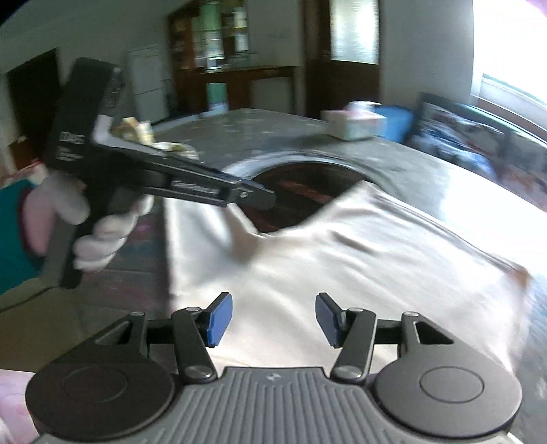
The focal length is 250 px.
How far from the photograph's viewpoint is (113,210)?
155 mm

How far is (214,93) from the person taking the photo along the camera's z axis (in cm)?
366.7

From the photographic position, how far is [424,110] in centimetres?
139.6

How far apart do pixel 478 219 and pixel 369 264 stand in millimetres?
231

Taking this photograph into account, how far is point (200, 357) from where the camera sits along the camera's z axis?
0.06m

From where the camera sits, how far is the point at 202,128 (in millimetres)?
668

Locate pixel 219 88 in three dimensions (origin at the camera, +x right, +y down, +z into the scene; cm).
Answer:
(-90.3, -245.3, 362.1)

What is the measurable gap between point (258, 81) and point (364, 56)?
126.9 centimetres

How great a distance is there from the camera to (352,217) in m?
0.30

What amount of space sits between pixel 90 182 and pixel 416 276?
290 millimetres

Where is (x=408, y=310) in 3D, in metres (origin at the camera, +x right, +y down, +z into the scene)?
(0.118, 0.065, 0.193)

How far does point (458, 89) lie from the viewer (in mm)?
1246

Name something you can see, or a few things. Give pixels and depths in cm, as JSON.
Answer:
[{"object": "pale beige thin-fabric garment", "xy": [342, 266], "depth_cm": 24.0}, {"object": "grey glossy counter", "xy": [274, 137], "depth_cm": 56.0}]

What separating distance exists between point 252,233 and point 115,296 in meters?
0.16

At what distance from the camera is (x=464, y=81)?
3.842ft

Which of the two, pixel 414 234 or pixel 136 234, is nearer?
pixel 414 234

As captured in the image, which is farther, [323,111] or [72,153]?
[323,111]

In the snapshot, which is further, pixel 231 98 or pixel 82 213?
pixel 231 98
